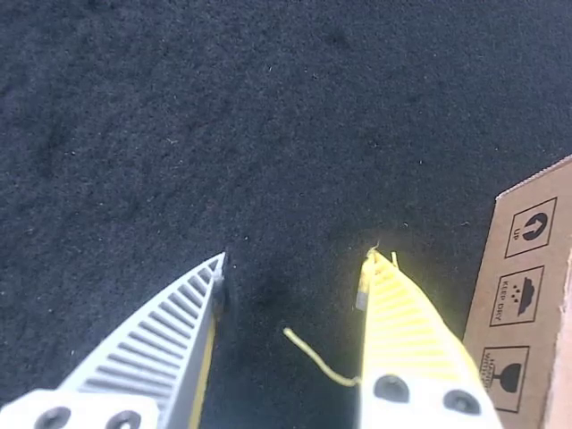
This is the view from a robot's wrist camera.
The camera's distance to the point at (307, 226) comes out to one hundred seventy-six millimetres.
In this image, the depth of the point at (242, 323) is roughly one hundred fifty-seven millimetres.
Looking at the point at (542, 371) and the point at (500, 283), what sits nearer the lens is the point at (542, 371).
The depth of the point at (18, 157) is one hundred sixty-four millimetres.
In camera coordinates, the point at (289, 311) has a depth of one hundred sixty-two millimetres.
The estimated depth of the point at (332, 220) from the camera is one hundred seventy-nine millimetres.
